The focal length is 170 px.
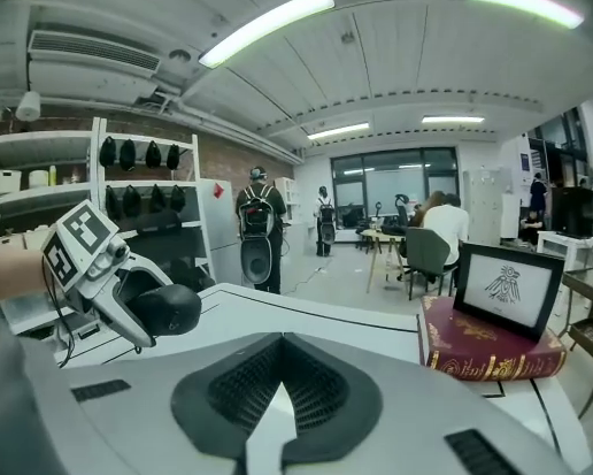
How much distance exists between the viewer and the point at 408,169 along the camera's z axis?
4.09m

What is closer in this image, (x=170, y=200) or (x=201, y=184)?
(x=170, y=200)

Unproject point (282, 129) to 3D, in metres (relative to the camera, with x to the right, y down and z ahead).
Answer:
(-0.267, -2.191, 3.195)

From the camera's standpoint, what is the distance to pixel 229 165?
297.2 centimetres

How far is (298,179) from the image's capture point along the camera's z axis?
16.981 ft

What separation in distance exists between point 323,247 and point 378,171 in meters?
2.73

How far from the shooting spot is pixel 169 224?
1.14 m

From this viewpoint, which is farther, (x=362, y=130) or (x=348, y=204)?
(x=348, y=204)

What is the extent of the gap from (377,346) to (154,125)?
301.3cm

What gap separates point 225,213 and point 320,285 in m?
1.60

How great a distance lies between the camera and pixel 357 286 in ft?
7.15

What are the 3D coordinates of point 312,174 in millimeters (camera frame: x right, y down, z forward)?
(473, -1893, 5033)

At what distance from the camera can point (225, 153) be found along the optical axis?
2889mm

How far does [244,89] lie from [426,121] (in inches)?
122.88

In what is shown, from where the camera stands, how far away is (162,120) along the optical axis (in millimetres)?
1774

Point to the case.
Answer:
(169, 311)

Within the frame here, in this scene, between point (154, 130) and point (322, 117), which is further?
point (322, 117)

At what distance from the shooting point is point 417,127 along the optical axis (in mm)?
3330
